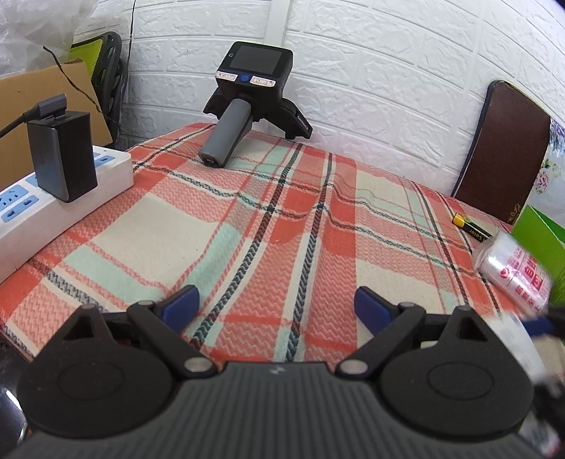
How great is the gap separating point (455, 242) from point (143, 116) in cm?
59.3

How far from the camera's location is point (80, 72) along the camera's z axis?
0.880 ft

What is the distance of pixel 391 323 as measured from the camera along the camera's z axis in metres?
0.081

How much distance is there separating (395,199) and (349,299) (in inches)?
7.73

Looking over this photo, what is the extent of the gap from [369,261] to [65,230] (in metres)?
0.235

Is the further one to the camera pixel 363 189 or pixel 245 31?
pixel 245 31

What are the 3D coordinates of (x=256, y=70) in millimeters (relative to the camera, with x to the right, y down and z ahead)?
(-23, -193, 280)

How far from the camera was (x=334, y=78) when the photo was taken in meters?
0.371

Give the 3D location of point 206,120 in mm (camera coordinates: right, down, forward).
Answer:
(-130, -202, 456)

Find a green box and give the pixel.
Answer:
(540, 239)

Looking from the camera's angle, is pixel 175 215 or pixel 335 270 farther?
pixel 175 215

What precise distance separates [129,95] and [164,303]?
0.542 metres

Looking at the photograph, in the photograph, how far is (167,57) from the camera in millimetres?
399

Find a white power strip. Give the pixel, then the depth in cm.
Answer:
[53,211], 13.5 cm

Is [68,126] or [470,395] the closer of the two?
[470,395]

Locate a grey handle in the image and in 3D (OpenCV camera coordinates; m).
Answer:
(228, 130), at (-0.053, -0.110, 0.281)

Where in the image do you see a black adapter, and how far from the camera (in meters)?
(61, 152), 0.114 meters

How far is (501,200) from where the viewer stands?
1.209ft

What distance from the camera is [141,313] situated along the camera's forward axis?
0.086m

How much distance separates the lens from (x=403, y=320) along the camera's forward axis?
82mm

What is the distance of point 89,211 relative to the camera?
172 millimetres
